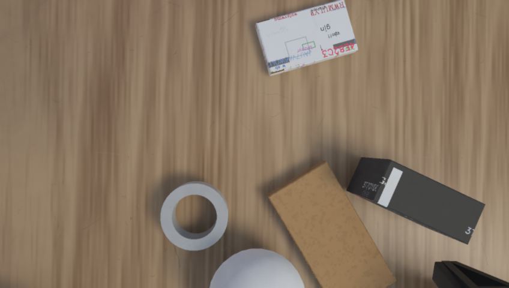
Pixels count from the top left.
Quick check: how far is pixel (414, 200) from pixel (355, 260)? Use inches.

3

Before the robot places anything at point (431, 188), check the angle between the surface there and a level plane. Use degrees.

0

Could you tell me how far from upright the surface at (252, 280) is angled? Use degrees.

51

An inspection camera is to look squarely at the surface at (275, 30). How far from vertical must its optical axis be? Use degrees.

0

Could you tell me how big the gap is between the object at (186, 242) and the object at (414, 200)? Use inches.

4

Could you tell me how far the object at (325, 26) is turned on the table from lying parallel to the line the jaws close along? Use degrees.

17

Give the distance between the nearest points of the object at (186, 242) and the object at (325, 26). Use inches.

4

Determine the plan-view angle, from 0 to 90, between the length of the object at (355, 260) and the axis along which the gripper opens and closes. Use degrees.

59

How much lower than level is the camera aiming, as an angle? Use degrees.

86

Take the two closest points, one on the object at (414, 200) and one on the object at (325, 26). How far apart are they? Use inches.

3

